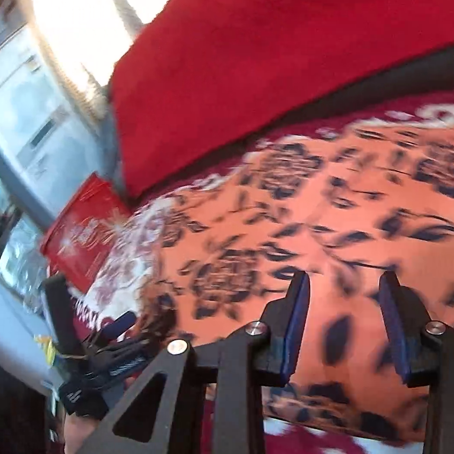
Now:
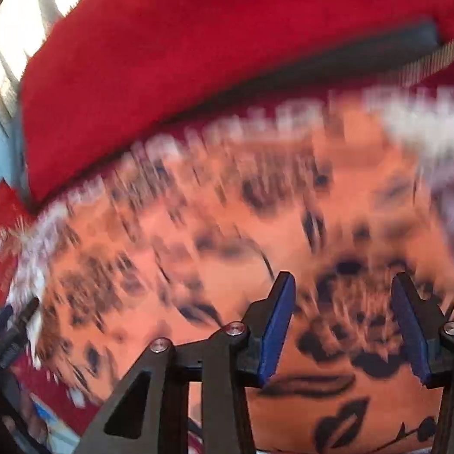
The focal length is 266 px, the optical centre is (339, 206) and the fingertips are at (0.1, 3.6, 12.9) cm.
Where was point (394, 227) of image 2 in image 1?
out of view
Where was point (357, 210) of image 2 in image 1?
out of view
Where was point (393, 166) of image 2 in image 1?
out of view
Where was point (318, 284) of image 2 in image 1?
out of view
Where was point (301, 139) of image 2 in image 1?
out of view
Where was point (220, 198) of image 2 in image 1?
[394, 181]
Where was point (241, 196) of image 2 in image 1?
[419, 179]
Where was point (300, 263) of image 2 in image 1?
out of view
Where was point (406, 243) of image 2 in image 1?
out of view
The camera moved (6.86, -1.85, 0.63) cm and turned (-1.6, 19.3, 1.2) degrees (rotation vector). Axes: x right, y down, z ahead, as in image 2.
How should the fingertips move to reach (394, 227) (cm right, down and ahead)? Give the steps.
Match in image 1: out of view, so can't triangulate
Estimated depth ~ 15.0 cm
Right of the camera = (x - centre x) * depth / focal length = (394 - 339) * 15.0 / 266 = 3.1 cm
Down from the camera = (y - centre y) * depth / focal length = (227 - 206) * 15.0 / 266 = 1.2 cm
From the fingertips = (right, down, depth) - fingertips = (3.1, 1.2, 15.0) - (0.1, 3.6, 12.9) = (3.0, -2.4, 2.1) cm
Would closing now pinch that exact spot? no
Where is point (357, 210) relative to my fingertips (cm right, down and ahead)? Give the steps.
Match in image 1: out of view, so can't triangulate
Estimated depth ~ 16.5 cm
Right of the camera = (x - centre x) * depth / focal length = (357 - 339) * 16.5 / 266 = 1.1 cm
Down from the camera = (y - centre y) * depth / focal length = (210 - 206) * 16.5 / 266 = 0.2 cm
From the fingertips = (right, down, depth) - fingertips = (1.1, 0.2, 16.5) - (0.1, 3.6, 12.9) = (1.0, -3.4, 3.6) cm
Would closing now pinch that exact spot? no
